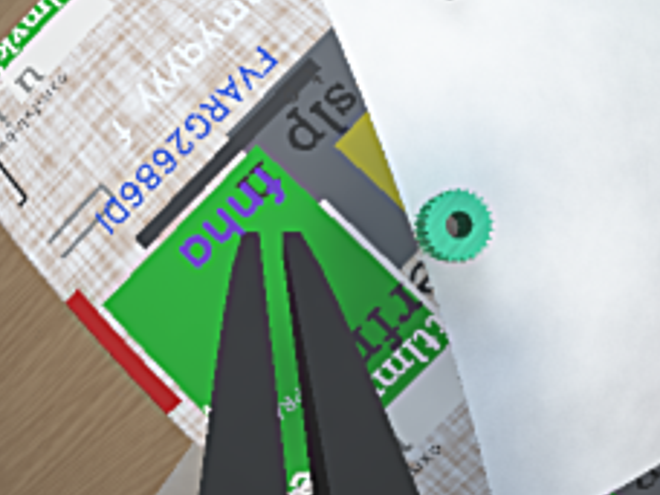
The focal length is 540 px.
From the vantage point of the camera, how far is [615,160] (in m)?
0.233

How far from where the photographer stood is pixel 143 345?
0.227 meters

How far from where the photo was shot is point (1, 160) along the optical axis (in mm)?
226

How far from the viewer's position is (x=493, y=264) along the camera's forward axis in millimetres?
230

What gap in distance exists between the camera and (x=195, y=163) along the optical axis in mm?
229

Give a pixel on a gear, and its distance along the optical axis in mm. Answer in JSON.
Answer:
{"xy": [470, 224], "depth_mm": 211}

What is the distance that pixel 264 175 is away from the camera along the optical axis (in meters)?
0.229

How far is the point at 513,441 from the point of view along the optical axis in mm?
230
